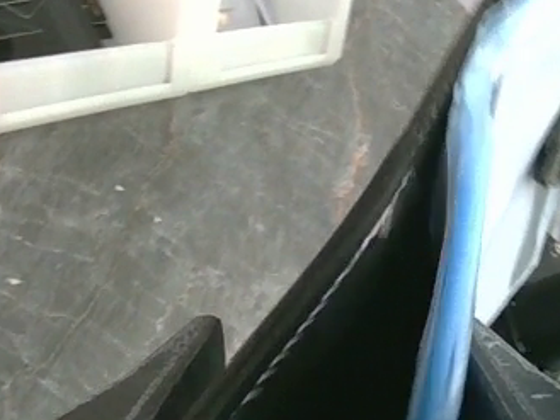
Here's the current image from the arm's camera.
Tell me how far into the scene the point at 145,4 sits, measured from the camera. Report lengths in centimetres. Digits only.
37.7
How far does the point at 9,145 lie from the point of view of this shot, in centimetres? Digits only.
34.7
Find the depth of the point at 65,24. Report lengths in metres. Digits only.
0.368
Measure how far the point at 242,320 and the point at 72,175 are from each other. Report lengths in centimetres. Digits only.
10.9
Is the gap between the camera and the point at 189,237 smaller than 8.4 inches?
no
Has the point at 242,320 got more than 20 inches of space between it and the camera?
no
